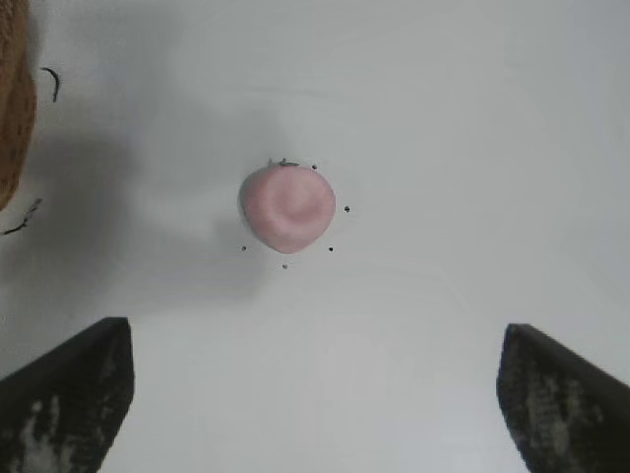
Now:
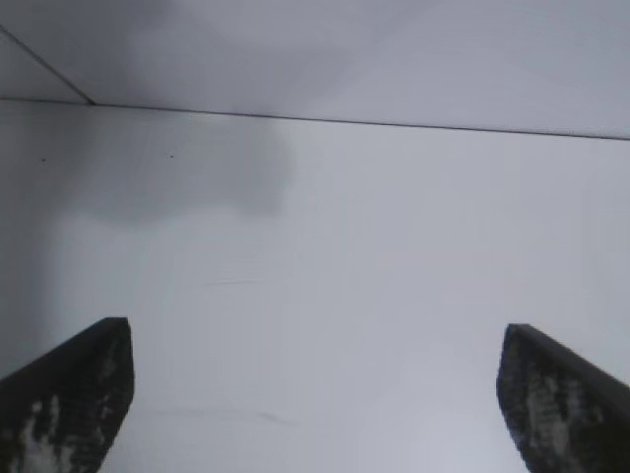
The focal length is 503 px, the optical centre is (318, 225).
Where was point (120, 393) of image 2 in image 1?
on the gripper
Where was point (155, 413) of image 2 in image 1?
[234, 95]
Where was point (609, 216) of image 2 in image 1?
out of view
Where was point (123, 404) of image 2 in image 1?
on the gripper
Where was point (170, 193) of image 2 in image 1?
out of view
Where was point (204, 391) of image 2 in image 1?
[278, 79]
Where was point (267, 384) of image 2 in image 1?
[335, 76]
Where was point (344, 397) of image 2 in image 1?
[406, 91]
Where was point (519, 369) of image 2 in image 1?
on the gripper
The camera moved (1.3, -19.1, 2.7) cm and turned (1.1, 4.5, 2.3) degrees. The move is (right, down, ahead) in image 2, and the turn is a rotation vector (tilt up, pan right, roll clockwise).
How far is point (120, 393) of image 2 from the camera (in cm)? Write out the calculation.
In image 1: it moves with the camera, so can't triangulate
Depth ~ 11.4 cm
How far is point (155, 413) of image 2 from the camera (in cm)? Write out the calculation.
In image 1: (234, 95)
Lens distortion: small
With the camera's turn undone = (234, 95) rotated by (-1.1, -4.5, -2.3) degrees = (188, 107)
Shift in y = 107 - 413 = -306 px
Pixels from centre = 107 - 225 = -118 px
Depth = (focal length * move down - pixels from centre * move ahead) / shift = (503 * (-19.1) - (-118) * 2.7) / (-306) = (-9607.3 - (-318.6)) / (-306) = -9288.7 / (-306) = 30.4 cm
